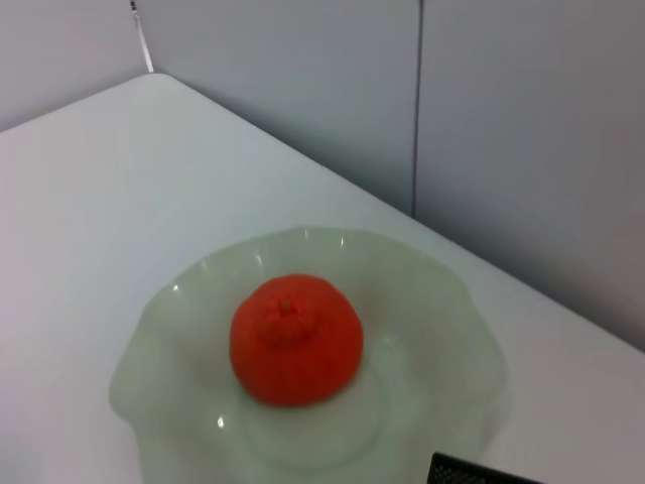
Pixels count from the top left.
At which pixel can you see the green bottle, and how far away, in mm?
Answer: No green bottle in view, so I can't say.
Depth of the surface at (607,211) from the viewer? Report lengths in mm. Use a full sentence.
Answer: From the lens, the surface at (607,211) is about 381 millimeters away.
I need to know: is the surface at (561,37) nearer the camera than the surface at (172,180) is? (yes/no)
Answer: yes
I want to know how far the orange at (295,338) is from the surface at (542,461). Report lengths in mm. Use a full sentence.
Answer: Taking depth into account, the orange at (295,338) and the surface at (542,461) are 153 millimeters apart.
